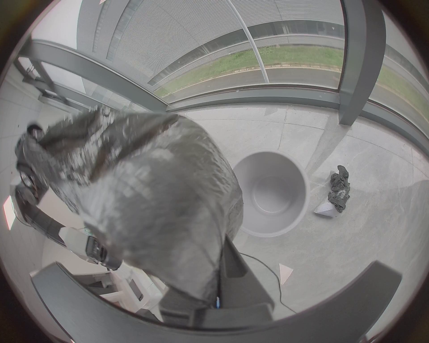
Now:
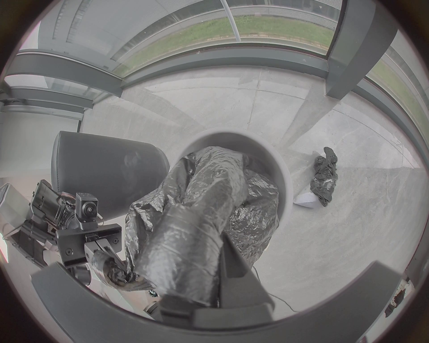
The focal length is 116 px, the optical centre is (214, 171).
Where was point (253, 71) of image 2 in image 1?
[280, 108]
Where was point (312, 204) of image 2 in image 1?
[330, 213]
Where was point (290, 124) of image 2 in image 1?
[310, 149]
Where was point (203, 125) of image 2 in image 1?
[241, 149]
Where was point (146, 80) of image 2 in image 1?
[190, 108]
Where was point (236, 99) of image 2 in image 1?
[268, 130]
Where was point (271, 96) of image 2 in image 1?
[295, 127]
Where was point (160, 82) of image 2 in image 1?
[204, 112]
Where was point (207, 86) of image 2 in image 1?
[244, 119]
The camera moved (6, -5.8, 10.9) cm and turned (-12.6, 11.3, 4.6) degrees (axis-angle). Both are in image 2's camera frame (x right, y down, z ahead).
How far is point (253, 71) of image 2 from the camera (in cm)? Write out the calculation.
Same point in image 1: (280, 108)
Lens distortion: too large to triangulate
Estimated depth ≈ 36.5 cm
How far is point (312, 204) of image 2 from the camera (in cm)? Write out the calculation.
Same point in image 1: (330, 213)
Lens distortion: too large to triangulate
Estimated depth ≈ 27.5 cm
